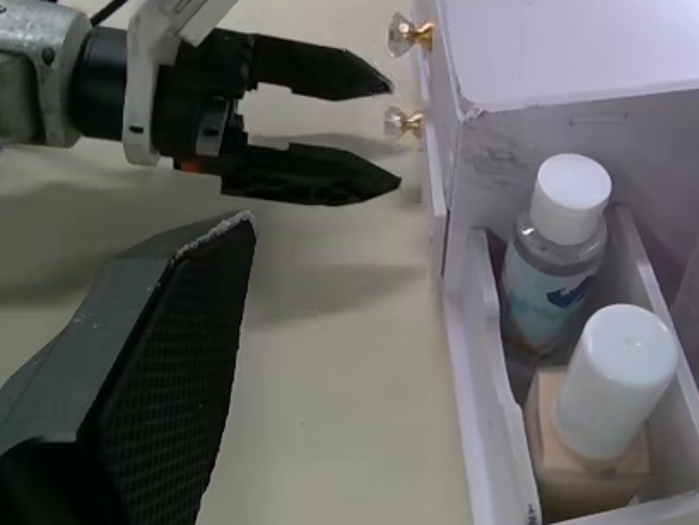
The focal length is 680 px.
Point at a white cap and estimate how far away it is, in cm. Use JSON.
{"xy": [573, 185], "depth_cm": 20.3}
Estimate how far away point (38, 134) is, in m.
0.289
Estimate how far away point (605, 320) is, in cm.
16.8
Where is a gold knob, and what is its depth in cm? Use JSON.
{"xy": [405, 35], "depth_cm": 29.0}
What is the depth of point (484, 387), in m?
0.233
